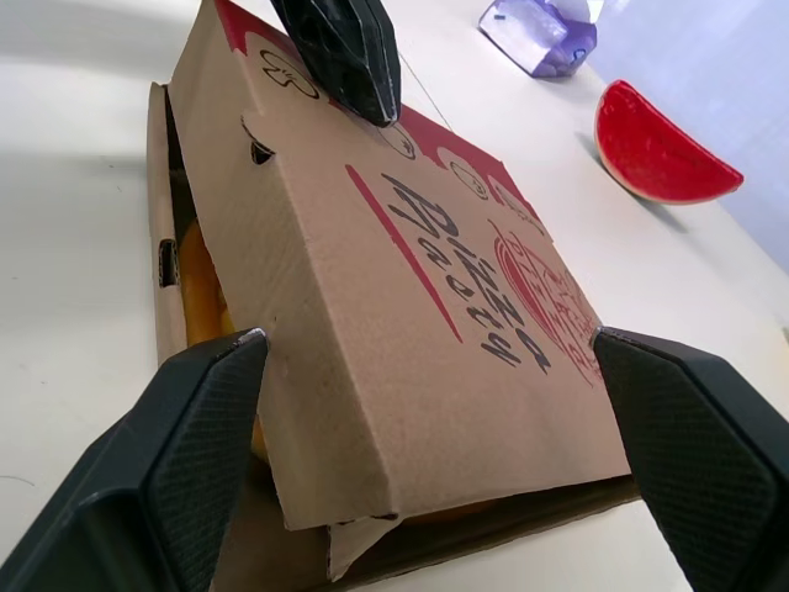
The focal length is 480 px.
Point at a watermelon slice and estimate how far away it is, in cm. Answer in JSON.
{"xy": [658, 163], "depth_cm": 43.3}
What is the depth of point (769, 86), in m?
0.673
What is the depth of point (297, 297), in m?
0.099
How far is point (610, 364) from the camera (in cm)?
9.5
